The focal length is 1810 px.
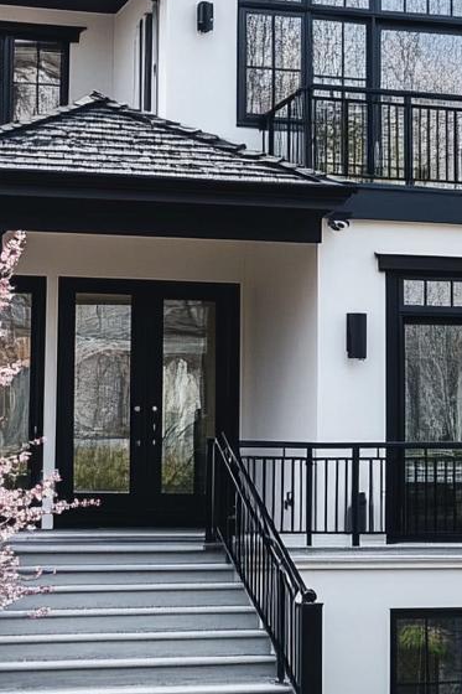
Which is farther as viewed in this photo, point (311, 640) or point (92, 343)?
point (92, 343)

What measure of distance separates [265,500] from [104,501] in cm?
183

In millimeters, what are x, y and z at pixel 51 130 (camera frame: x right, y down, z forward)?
(-1557, -1873, 15670)

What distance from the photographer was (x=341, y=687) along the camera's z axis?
1503 centimetres

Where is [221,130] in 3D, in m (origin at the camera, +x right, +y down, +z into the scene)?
(-0.10, -2.05, 17.06)

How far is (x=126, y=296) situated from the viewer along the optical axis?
1792cm

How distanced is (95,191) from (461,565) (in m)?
4.43

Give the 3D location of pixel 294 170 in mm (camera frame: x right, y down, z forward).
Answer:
(546, -1531, 15632)

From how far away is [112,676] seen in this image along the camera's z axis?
1425 cm

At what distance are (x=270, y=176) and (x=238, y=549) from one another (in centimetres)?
330

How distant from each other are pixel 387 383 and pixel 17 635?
13.1 ft

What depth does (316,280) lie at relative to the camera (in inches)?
637

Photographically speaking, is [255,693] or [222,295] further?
[222,295]

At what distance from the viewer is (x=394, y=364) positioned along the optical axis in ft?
53.8

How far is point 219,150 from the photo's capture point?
15974 millimetres

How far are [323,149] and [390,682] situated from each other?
194 inches

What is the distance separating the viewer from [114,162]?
15.2m

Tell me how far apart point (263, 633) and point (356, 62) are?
5.78 metres

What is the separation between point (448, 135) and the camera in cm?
1724

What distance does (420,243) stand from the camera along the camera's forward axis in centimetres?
1641

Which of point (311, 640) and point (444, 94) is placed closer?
point (311, 640)
